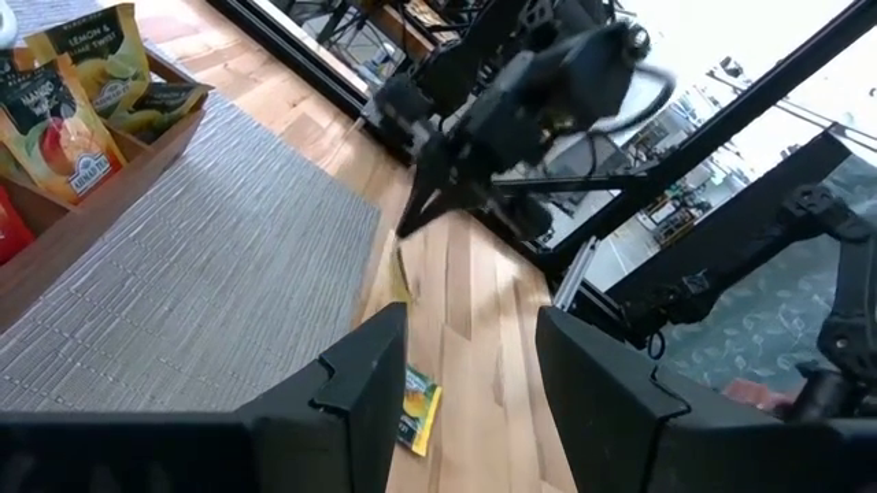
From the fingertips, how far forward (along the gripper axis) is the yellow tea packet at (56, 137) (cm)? 15.0 cm
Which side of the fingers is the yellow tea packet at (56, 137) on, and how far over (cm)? left: 22.1 cm
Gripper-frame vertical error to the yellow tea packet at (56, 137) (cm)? up: 3.2 cm
